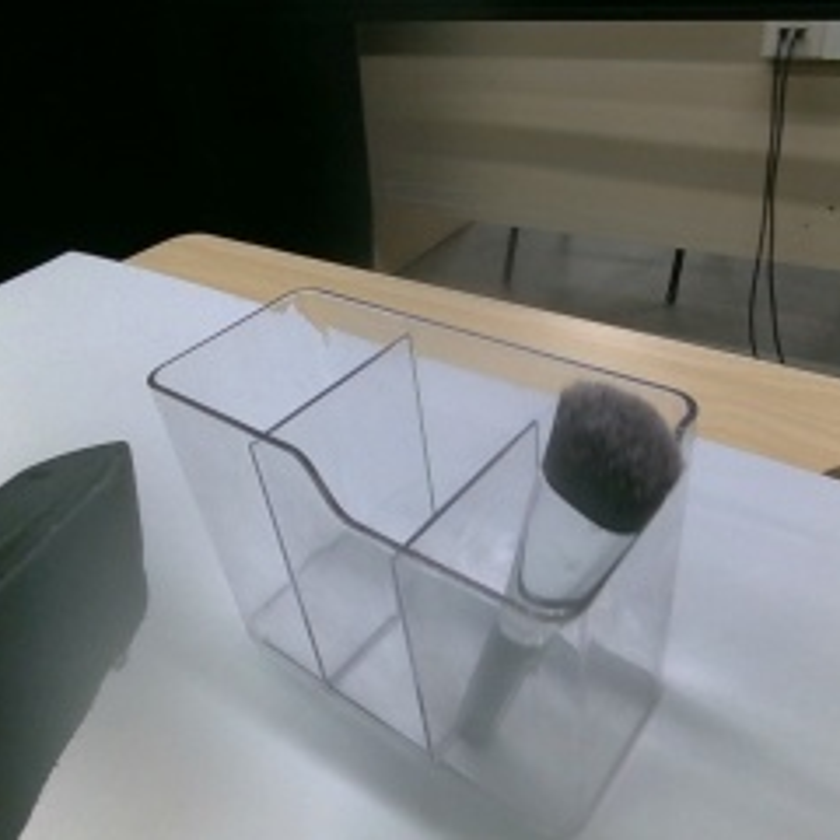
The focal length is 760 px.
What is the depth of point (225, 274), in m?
0.551
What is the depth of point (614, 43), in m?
1.281
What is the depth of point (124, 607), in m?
0.082
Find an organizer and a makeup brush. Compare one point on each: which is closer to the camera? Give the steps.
Organizer: at (358, 418), depth ≈ 20.7 cm
Makeup brush: at (610, 463), depth ≈ 10.9 cm
Depths: 10.9 < 20.7
Closer to the camera: makeup brush
